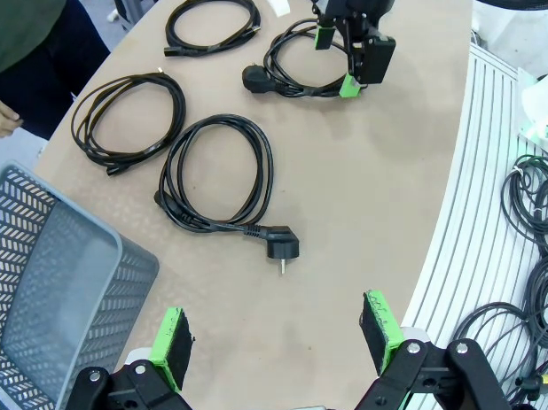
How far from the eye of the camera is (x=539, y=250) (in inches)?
20.66

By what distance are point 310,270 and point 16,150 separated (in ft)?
6.212

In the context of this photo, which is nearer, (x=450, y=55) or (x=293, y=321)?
(x=293, y=321)

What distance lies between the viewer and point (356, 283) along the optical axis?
0.378 m

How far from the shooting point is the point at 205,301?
0.373 metres

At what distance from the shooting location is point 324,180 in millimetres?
413

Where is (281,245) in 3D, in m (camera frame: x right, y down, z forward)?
(0.008, 0.045, 0.356)

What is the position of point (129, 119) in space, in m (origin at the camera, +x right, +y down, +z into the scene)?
(-0.218, -0.130, 0.441)

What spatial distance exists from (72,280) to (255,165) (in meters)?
0.302

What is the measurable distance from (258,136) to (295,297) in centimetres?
21.6

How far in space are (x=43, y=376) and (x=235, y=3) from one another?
700 mm

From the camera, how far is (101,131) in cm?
43.7

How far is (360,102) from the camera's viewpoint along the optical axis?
0.445 meters

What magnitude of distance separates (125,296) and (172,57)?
1.244 feet

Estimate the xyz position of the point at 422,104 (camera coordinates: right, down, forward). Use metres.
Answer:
(0.231, -0.157, 0.446)

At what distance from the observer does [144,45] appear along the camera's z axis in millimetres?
482

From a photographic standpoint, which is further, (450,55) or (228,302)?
(450,55)

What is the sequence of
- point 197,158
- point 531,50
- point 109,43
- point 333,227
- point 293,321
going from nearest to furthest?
1. point 293,321
2. point 333,227
3. point 197,158
4. point 531,50
5. point 109,43

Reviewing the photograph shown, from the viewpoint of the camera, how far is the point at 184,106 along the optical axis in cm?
43.4

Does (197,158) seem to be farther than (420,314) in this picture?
No

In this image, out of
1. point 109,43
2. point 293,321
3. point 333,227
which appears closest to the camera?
point 293,321

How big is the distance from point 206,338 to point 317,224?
19.7 centimetres

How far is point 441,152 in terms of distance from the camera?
42.4 cm
